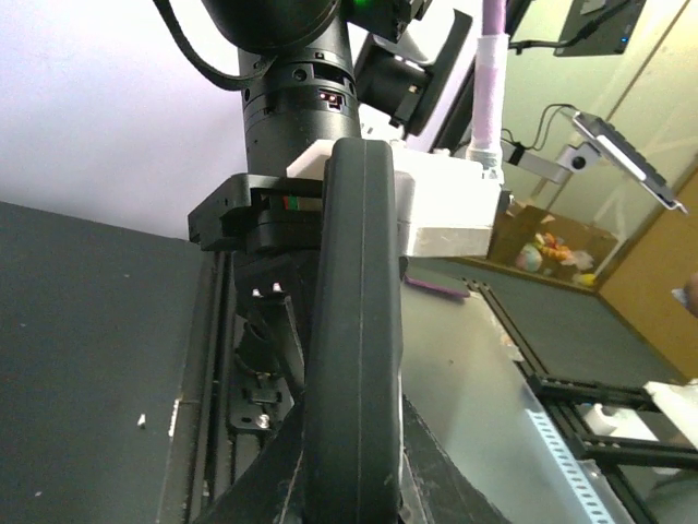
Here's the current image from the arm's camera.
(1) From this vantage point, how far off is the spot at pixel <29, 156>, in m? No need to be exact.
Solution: 0.64 m
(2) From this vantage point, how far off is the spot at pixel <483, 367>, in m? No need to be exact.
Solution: 0.72 m
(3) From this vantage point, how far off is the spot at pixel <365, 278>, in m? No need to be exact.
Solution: 0.07 m
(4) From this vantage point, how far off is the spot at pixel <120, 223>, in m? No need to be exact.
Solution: 0.72 m
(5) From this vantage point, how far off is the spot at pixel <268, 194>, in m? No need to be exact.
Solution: 0.16 m
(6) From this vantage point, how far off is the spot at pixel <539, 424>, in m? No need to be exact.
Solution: 0.65 m
